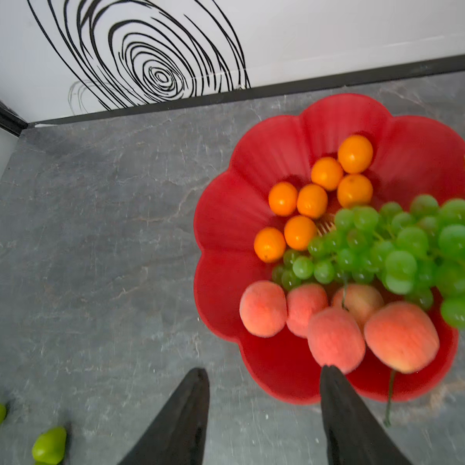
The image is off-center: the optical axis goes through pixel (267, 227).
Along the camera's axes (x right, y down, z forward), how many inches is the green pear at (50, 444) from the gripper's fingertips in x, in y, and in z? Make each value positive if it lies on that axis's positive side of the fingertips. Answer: -9.2, 6.7, 7.6
